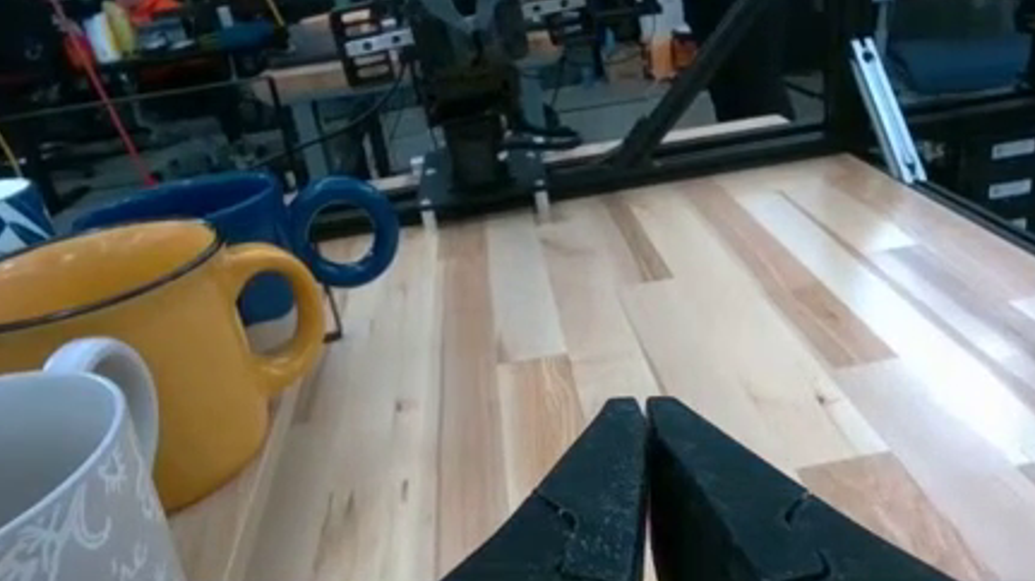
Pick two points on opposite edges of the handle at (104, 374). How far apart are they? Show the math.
Real size ≈ 4.3 cm
Edges: (71, 342), (158, 425)
Size in the image = √((158 − 71)² + (425 − 342)²) = 120 px
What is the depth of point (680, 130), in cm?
86.1
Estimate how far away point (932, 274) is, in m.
0.527
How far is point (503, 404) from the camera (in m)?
0.449
